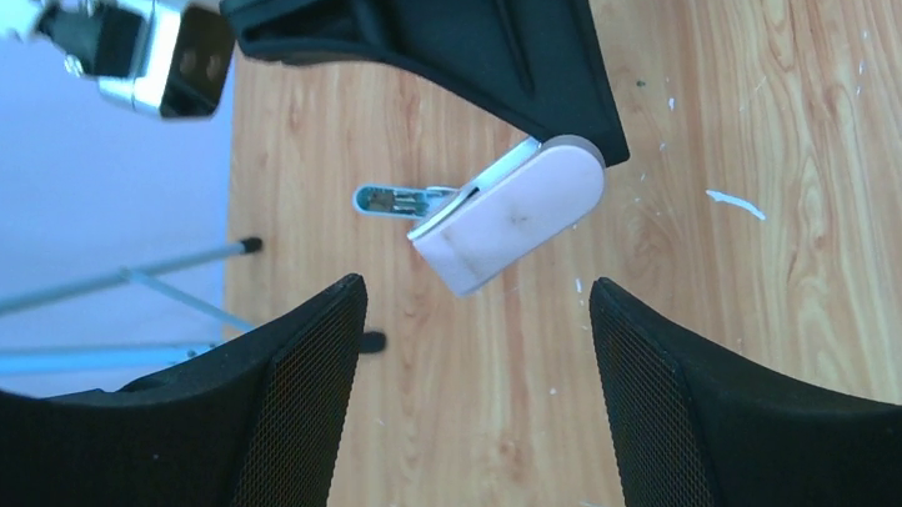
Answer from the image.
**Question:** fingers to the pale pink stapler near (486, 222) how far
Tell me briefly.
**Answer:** About 1.9 cm straight-line.

